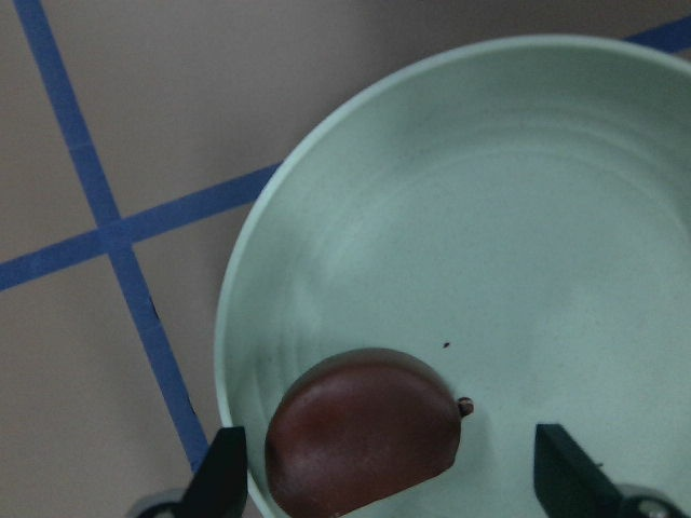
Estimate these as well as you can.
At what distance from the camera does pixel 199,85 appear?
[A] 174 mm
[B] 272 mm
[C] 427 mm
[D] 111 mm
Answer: [A]
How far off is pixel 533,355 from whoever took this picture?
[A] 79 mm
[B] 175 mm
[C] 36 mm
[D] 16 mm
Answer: [B]
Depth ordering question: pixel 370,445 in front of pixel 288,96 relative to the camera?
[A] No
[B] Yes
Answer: [B]
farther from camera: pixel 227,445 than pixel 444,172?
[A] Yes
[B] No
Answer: [B]
